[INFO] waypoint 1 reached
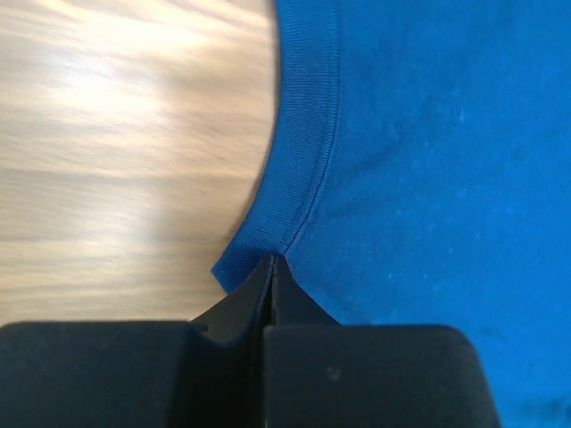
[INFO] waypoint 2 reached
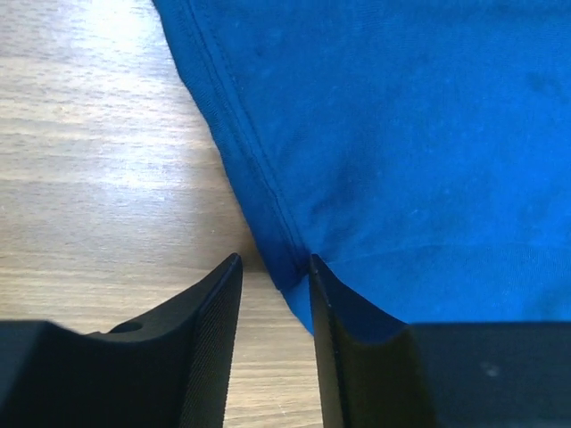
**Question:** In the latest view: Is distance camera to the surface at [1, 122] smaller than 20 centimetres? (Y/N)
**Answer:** Y.

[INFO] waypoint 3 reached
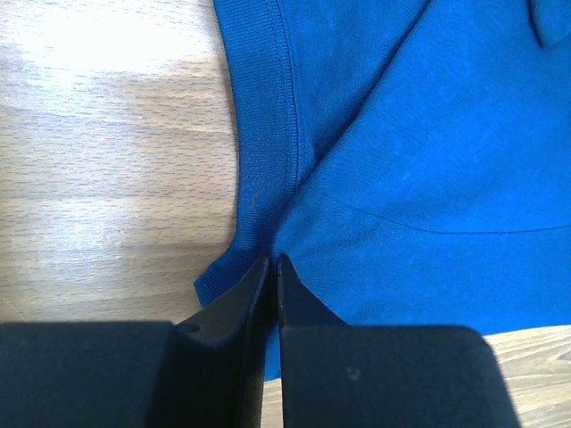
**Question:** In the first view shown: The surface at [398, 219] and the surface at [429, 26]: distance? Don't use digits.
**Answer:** Eight centimetres.

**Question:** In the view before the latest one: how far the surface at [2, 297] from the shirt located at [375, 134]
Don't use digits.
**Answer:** Seventeen centimetres.

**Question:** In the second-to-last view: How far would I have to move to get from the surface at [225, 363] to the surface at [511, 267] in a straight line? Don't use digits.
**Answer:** Fifteen centimetres.

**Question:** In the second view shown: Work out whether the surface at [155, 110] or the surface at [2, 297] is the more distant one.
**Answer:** The surface at [2, 297].

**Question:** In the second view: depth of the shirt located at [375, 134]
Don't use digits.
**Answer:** Thirteen centimetres.

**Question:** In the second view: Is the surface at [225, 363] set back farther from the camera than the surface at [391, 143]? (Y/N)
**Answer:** N.

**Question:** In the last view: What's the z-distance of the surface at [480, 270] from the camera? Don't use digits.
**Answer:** Nineteen centimetres.

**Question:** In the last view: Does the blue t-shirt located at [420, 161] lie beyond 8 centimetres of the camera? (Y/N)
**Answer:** Y.

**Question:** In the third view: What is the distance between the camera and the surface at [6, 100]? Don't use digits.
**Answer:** Eleven centimetres.

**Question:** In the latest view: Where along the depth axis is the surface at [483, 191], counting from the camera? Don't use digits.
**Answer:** Seventeen centimetres.

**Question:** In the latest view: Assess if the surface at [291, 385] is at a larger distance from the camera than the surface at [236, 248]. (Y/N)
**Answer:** N.

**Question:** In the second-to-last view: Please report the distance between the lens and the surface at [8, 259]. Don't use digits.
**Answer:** Fourteen centimetres.

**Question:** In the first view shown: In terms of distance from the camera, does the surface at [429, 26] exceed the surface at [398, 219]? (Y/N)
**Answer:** N.

